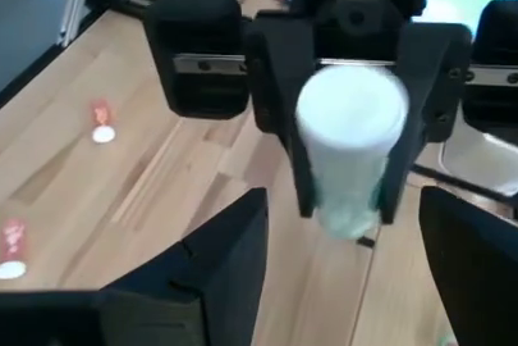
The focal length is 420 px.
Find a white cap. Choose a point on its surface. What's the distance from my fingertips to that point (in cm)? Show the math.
Where the fingertips would meet: pixel (351, 203), depth ≈ 10.9 cm
White cap: pixel (352, 100), depth ≈ 10.0 cm
Ahead = object depth - fingertip depth = 10.0 - 10.9 = -0.9 cm
Right of the fingertips ≈ -0.1 cm
Down from the fingertips ≈ -2.6 cm
Distance = sqrt(ahead^2 + right^2 + down^2) = sqrt((-0.9)^2 + (-0.1)^2 + (-2.6)^2) = 2.8 cm
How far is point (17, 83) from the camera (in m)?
0.59
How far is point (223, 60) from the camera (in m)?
0.20
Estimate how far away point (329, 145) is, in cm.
9.7
